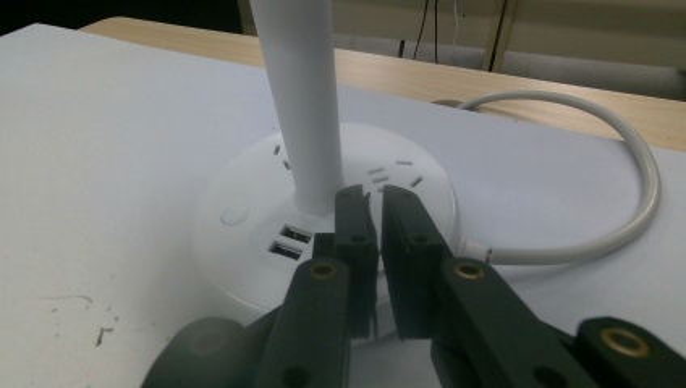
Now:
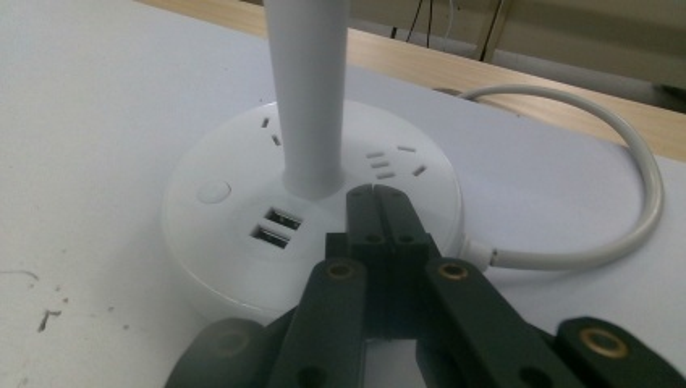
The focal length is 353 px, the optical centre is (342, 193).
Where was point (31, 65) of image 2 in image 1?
[73, 115]
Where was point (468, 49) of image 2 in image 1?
[477, 53]
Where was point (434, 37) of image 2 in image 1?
[442, 46]
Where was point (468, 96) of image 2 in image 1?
[468, 105]
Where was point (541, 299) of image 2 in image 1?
[541, 293]
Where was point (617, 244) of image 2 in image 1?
[613, 236]
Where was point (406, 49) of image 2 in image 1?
[410, 65]
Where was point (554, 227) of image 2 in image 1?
[552, 224]
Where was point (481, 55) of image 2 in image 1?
[491, 59]
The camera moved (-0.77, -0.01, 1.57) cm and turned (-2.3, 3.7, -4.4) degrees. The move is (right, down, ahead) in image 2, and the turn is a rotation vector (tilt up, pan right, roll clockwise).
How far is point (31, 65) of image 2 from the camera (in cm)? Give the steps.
Match in image 1: (73, 115)
Lens distortion: small
With the camera's turn undone = (73, 115) rotated by (2.3, -3.7, 4.4) degrees = (40, 73)
Disparity in x = 40 - 31 = 9 px, too small to triangulate
Depth ~ 24.7 cm
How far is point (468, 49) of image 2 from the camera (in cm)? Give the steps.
Match in image 1: (477, 53)
Lens distortion: small
With the camera's turn undone = (477, 53) rotated by (2.3, -3.7, 4.4) degrees = (464, 50)
Disparity in x = 464 - 468 = -4 px, too small to triangulate
Depth ~ 128.1 cm
